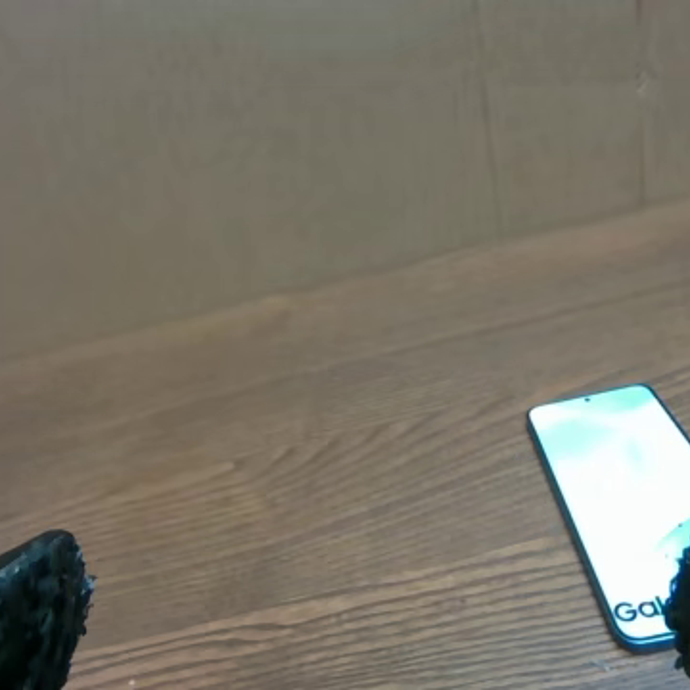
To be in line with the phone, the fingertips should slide 12.3 cm to the right.
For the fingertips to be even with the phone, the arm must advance 17.5 cm.
